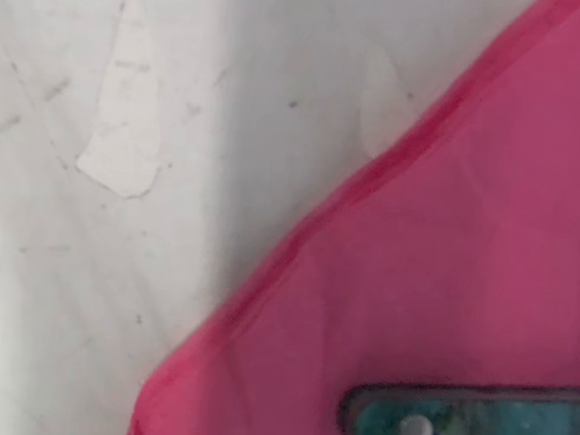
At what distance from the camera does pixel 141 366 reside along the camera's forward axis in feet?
0.344

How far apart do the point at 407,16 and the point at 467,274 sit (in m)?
0.045

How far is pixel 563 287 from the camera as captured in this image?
0.128 m

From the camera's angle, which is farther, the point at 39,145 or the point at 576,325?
the point at 576,325

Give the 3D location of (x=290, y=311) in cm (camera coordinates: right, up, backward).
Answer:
(-0.1, -1.6, -10.9)

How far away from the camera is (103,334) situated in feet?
0.333

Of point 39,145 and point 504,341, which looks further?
point 504,341

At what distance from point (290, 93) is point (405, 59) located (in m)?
0.021

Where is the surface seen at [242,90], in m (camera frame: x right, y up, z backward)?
(-0.009, 0.020, -0.105)

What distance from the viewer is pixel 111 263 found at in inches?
3.95

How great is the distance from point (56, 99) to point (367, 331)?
68 millimetres

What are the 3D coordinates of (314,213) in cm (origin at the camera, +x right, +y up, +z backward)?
(0.3, 0.0, -11.1)

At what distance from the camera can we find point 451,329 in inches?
4.79

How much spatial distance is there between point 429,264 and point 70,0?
0.076 meters

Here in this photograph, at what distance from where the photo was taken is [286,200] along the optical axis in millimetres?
110

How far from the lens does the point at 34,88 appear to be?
0.092 metres

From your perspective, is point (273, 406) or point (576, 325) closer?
point (273, 406)

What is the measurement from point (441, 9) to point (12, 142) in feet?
0.251

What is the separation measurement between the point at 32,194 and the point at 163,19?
3.4 centimetres

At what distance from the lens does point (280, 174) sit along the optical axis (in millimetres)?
109

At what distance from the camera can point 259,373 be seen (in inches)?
4.29
